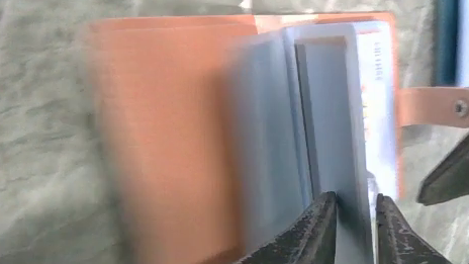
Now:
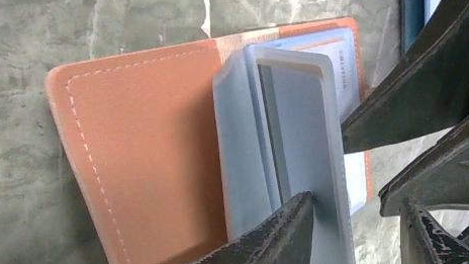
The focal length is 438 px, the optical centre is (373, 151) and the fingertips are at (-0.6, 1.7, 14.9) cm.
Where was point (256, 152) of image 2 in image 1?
[290, 140]
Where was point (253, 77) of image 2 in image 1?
[289, 57]
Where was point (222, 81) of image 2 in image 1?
[258, 57]
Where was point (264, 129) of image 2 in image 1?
[298, 115]
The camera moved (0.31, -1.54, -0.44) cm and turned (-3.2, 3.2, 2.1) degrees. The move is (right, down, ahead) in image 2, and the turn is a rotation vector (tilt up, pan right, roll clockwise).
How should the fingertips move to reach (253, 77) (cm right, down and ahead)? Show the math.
Same point in image 1: (289, 57)
Lens distortion: small
With the camera's turn undone = (289, 57) rotated by (3.2, -3.2, -2.1) degrees = (258, 33)
Parallax in y = 33 - 77 = -44 px
Pixels from centre = 33 - 151 = -118 px
Depth = (focal length × move down - pixels from centre × move ahead) / parallax = (438 × (-1.54) - (-118) × (-0.44)) / (-44) = (-674.52 - 51.92) / (-44) = -726.44 / (-44) = 16.5 cm
Right of the camera = (x - centre x) × depth / focal length = (253 - 373) × 16.5 / 438 = -4.5 cm
Down from the camera = (y - centre y) × depth / focal length = (77 - 151) × 16.5 / 438 = -2.8 cm
From the fingertips = (right, down, depth) - fingertips = (-4.5, -2.8, 16.5) - (-0.6, 1.7, 14.9) = (-3.9, -4.5, 1.6) cm
Between the fingers? no
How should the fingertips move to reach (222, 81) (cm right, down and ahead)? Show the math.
Same point in image 1: (258, 57)
Lens distortion: small
With the camera's turn undone = (258, 57) rotated by (3.2, -3.2, -2.1) degrees = (226, 34)
Parallax in y = 34 - 81 = -47 px
Pixels from centre = 34 - 151 = -117 px
Depth = (focal length × move down - pixels from centre × move ahead) / parallax = (438 × (-1.54) - (-117) × (-0.44)) / (-47) = (-674.52 - 51.48) / (-47) = -726 / (-47) = 15.4 cm
Right of the camera = (x - centre x) × depth / focal length = (222 - 373) × 15.4 / 438 = -5.3 cm
Down from the camera = (y - centre y) × depth / focal length = (81 - 151) × 15.4 / 438 = -2.5 cm
From the fingertips = (right, down, depth) - fingertips = (-5.3, -2.5, 15.4) - (-0.6, 1.7, 14.9) = (-4.7, -4.2, 0.5) cm
Between the fingers? no
